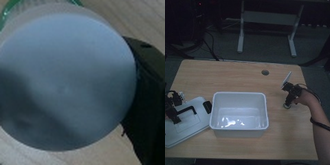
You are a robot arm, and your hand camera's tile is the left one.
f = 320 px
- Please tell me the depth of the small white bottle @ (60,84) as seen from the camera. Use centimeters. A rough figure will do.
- 8 cm
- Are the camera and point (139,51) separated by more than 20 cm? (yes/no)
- no
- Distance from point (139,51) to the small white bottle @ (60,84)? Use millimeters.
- 27 mm
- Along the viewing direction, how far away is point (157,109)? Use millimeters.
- 79 mm
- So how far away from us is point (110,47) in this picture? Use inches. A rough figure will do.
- 3 in
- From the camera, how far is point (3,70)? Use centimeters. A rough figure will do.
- 8 cm
